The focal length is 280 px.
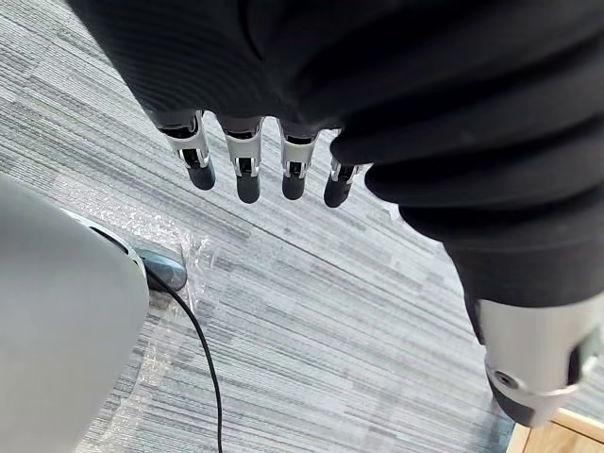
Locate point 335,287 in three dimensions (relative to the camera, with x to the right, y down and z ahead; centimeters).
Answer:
(7.2, 13.8, 76.2)

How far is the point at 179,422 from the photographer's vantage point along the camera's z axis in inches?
24.40

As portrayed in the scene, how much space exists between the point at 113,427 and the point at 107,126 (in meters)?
0.604

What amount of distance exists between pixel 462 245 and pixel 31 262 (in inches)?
6.36

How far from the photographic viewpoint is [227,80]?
0.073 metres

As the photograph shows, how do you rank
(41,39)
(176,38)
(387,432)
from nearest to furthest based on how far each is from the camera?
(176,38) → (41,39) → (387,432)

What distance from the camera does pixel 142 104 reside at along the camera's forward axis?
91mm

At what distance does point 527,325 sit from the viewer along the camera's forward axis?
3.45 inches

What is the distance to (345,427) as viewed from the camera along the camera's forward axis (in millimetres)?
765

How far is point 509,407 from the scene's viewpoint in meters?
0.129

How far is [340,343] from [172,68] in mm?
777

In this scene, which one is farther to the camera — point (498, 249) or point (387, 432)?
point (387, 432)

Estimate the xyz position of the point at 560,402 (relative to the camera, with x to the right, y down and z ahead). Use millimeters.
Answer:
(97, 64, 109)

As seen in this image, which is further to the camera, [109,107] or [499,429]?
[499,429]

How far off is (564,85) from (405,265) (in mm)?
847

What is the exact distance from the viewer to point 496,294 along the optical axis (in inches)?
3.38

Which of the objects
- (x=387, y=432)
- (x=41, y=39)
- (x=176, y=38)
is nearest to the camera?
(x=176, y=38)

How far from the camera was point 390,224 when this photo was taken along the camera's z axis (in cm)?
82.7

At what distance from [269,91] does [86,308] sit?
6.06 inches

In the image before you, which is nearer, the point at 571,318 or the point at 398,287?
the point at 571,318

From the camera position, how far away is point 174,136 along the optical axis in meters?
0.124

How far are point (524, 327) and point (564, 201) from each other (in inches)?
2.15

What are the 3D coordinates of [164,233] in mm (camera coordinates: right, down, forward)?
(-306, -4, 615)
